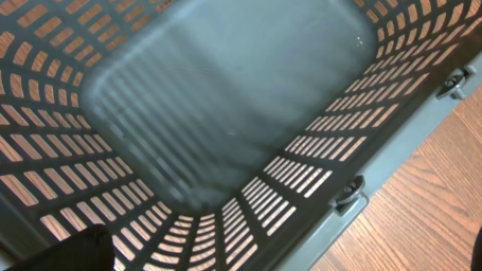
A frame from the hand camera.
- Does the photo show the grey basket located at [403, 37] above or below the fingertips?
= above
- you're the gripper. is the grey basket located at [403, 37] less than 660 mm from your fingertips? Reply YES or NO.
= YES
